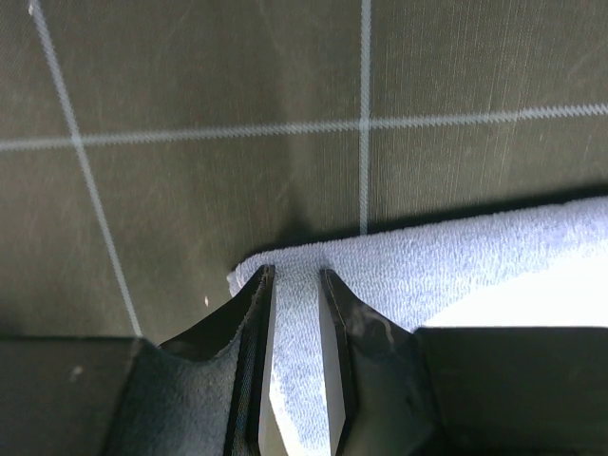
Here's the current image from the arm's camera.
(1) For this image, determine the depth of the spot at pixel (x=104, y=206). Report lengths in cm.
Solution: about 14.6 centimetres
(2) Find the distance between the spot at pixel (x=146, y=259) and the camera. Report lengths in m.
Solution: about 0.157 metres
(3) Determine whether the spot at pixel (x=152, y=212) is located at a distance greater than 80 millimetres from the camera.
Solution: yep
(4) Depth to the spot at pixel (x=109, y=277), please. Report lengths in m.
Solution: about 0.161 metres
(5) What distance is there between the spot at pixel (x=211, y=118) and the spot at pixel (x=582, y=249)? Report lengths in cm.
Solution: about 15.0 centimetres
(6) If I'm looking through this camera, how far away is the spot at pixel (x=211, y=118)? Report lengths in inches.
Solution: about 5.2 inches
